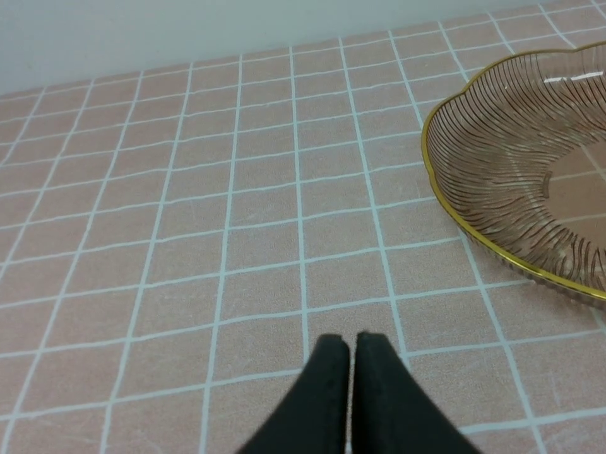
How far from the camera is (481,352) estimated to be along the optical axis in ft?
0.872

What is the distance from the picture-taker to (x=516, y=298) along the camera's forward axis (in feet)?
0.938

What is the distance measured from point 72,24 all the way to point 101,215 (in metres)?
0.231

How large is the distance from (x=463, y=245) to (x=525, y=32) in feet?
0.904

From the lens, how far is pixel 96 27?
0.537 meters

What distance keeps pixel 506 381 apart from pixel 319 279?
115mm

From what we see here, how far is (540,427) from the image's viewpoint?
0.767 feet

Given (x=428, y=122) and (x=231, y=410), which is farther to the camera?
(x=428, y=122)

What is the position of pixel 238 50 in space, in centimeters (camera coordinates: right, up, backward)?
(-6.1, 17.1, -55.8)

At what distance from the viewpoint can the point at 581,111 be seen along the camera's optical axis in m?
0.365

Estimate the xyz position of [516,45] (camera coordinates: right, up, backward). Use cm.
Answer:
(18.3, 15.6, -48.2)

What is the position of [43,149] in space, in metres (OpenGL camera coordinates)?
(-0.211, 0.064, -0.483)

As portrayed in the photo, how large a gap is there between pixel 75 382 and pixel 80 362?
0.012 m

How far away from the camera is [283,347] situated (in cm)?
29.0

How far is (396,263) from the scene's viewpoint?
0.319 meters

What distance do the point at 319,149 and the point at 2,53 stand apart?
33.3 centimetres

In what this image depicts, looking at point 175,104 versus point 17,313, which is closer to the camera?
point 17,313

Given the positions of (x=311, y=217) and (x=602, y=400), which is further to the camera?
(x=311, y=217)

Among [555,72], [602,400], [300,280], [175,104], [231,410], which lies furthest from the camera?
[175,104]

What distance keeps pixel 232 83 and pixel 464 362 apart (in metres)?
0.349

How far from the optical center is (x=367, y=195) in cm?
37.0

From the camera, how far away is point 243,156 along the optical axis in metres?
0.429

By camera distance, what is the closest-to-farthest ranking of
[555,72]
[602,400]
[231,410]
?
[602,400] < [231,410] < [555,72]
